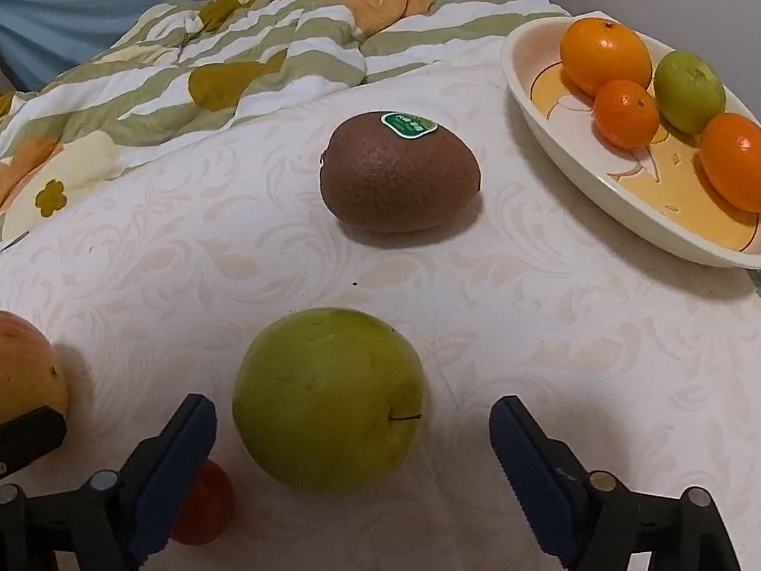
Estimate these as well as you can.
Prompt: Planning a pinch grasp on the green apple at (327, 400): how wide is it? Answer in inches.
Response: around 2.0 inches

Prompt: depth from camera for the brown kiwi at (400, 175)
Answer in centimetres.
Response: around 13.1 centimetres

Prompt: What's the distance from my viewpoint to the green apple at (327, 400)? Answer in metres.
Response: around 0.087 metres

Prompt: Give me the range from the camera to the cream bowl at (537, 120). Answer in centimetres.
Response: around 13.4 centimetres

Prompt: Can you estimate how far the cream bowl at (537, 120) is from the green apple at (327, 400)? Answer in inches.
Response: around 5.4 inches

